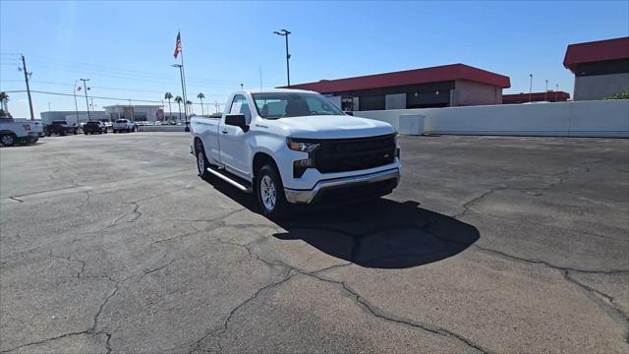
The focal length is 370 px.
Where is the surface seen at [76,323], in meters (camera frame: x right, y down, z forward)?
(-2.01, 1.23, 3.08)

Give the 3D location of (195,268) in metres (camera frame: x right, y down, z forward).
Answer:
(-1.32, 1.01, 4.03)

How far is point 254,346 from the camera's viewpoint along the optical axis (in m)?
2.67

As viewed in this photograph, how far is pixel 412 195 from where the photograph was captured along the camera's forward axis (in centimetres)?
696

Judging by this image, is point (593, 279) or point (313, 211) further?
point (313, 211)

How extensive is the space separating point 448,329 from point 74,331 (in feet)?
9.77

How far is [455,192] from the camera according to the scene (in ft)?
23.5

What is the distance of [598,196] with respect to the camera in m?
6.60

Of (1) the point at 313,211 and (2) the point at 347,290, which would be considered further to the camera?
(1) the point at 313,211

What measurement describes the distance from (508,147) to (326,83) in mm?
35648

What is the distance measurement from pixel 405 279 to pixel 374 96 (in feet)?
138

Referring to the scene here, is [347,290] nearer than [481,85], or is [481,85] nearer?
[347,290]

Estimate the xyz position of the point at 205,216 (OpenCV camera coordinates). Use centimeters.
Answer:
(-179, 65, 601)

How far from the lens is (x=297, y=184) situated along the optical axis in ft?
16.1

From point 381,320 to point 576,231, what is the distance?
350cm

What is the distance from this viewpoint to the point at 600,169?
915 cm

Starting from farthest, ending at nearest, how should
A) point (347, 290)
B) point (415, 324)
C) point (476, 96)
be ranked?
point (476, 96) > point (347, 290) > point (415, 324)

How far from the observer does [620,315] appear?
296 centimetres

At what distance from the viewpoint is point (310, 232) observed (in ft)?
16.6

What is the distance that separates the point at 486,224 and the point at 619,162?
789cm

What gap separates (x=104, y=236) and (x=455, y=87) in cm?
3706

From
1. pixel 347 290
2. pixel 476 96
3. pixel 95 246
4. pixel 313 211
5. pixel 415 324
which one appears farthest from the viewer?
pixel 476 96

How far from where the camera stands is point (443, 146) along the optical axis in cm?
1627
